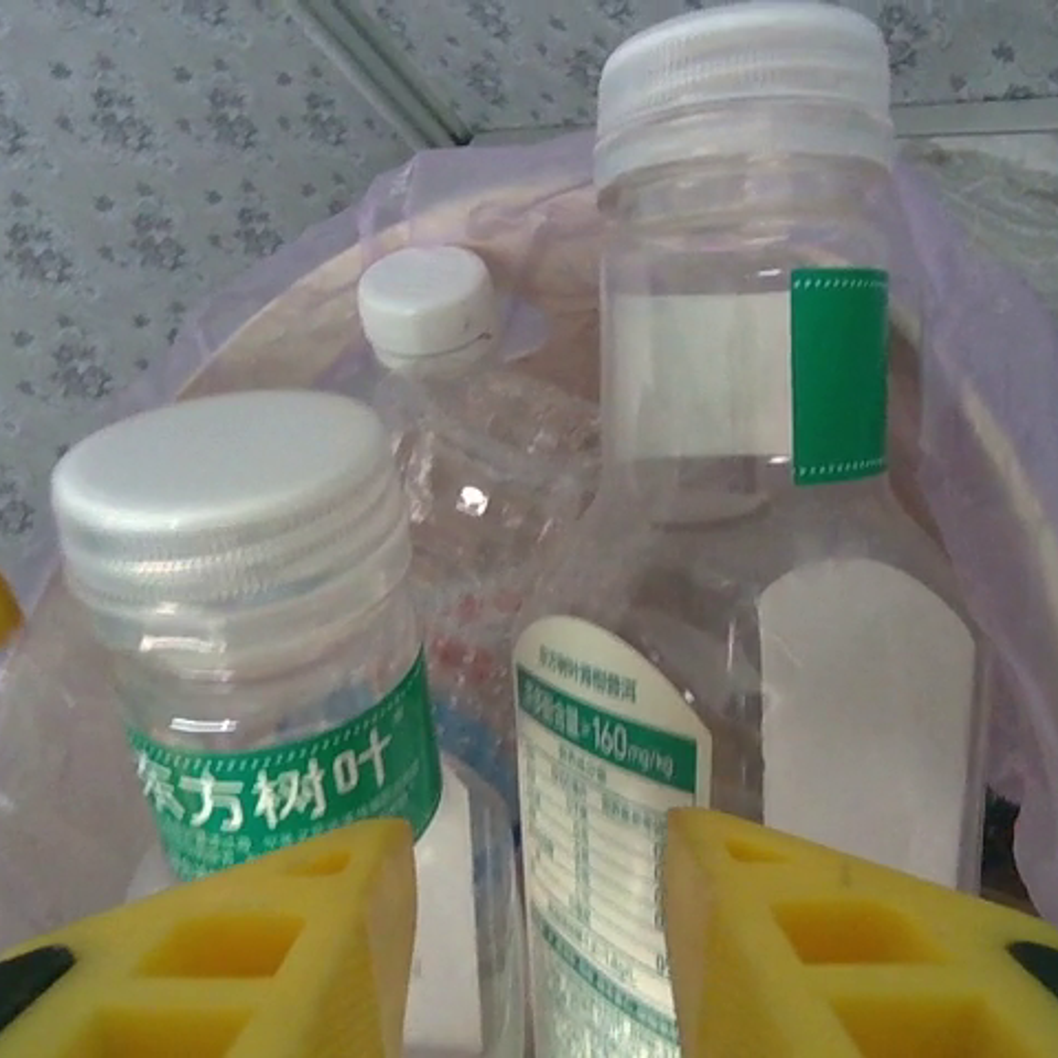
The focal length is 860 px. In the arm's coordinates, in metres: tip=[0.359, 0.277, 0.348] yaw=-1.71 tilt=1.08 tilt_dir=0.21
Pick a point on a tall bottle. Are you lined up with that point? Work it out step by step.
Tall bottle: at (759, 441)
Where the gripper would land if lowered vertically: (607, 874)
Offset right in the picture ≈ 0.030 m
Offset up in the picture ≈ 0.047 m
Picture right, in the arm's axes = (cos(yaw), sin(yaw)) = (cos(-1.71), sin(-1.71)) = (-0.139, -0.990)
Picture up, in the arm's axes = (-sin(yaw), cos(yaw)) = (0.990, -0.139)
Move = offset right * picture right + offset up * picture up = 0.030 * (-0.139, -0.990) + 0.047 * (0.990, -0.139) = (0.042, -0.036) m
New position = tip + move = (0.359, 0.277) + (0.042, -0.036) = (0.401, 0.241) m
Distance to move = sqrt(0.042^2 + (-0.036)^2) = 0.055 m
Lined up (within 0.02 m)? 0.055 >= 0.02, so no
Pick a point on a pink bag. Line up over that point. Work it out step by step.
Pink bag: at (1056, 552)
Where the gripper would land if lowered vertically: (607, 874)
Offset right in the picture ≈ 0.057 m
Offset up in the picture ≈ 0.031 m
Picture right, in the arm's axes = (cos(yaw), sin(yaw)) = (cos(-1.71), sin(-1.71)) = (-0.139, -0.990)
Picture up, in the arm's axes = (-sin(yaw), cos(yaw)) = (0.990, -0.139)
Move = offset right * picture right + offset up * picture up = 0.057 * (-0.139, -0.990) + 0.031 * (0.990, -0.139) = (0.023, -0.061) m
New position = tip + move = (0.359, 0.277) + (0.023, -0.061) = (0.382, 0.216) m
Distance to move = sqrt(0.023^2 + (-0.061)^2) = 0.065 m
Lined up to begin with (within 0.02 m)? 0.065 >= 0.02, so no
